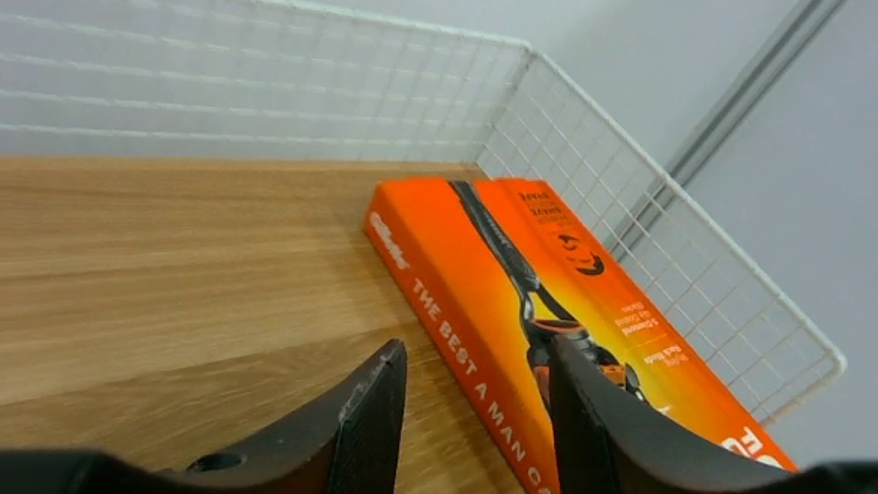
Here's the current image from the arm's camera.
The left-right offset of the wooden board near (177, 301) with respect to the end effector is 92 mm left.
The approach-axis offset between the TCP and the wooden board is 29 mm.
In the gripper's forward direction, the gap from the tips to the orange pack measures 68 mm.
